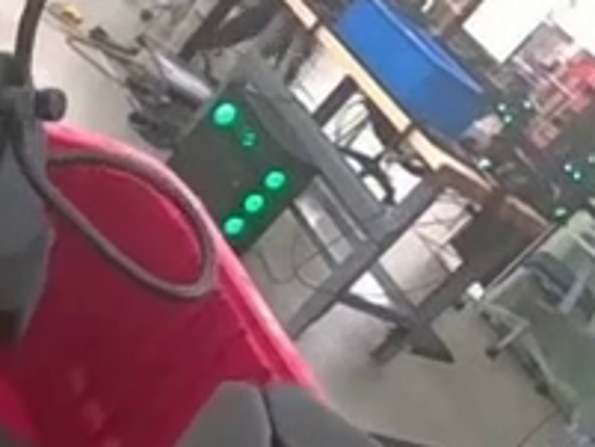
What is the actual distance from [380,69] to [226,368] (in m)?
3.742

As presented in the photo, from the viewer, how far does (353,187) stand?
398.7 centimetres

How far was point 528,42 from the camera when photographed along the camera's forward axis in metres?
4.911

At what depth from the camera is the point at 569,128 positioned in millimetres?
4595

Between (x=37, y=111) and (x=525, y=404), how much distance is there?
5.177 meters

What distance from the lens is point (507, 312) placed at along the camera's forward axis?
5.377 metres

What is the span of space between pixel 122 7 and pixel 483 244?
2569 mm

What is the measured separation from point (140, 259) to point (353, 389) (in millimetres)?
3369

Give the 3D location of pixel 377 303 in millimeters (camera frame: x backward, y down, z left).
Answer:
(-4337, 358, -334)

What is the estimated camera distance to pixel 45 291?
66.4 centimetres

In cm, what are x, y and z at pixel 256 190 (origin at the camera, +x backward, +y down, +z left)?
(-423.6, -13.8, 19.5)

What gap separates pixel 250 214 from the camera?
13.959 ft

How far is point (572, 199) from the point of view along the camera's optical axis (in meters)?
4.598

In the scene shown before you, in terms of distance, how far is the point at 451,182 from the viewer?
393.7 centimetres

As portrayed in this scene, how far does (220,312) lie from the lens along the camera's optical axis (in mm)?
582

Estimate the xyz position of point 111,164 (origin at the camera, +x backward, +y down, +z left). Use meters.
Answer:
(-0.614, -0.038, 0.122)
